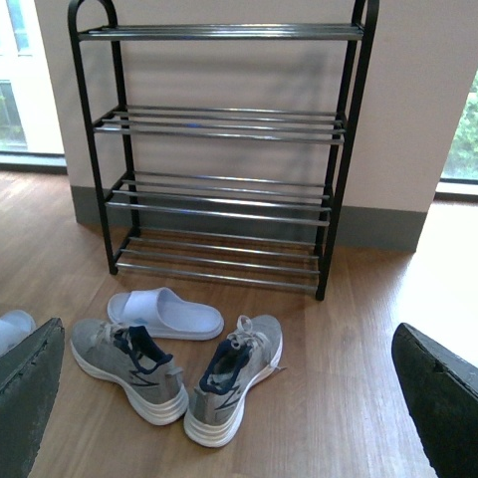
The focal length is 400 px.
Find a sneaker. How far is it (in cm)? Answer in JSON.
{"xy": [246, 358], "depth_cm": 61.4}
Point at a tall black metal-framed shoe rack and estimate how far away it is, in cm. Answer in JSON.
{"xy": [294, 264], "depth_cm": 102.0}
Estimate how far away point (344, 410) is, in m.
0.67
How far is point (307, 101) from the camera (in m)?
0.85
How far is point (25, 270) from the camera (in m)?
1.00
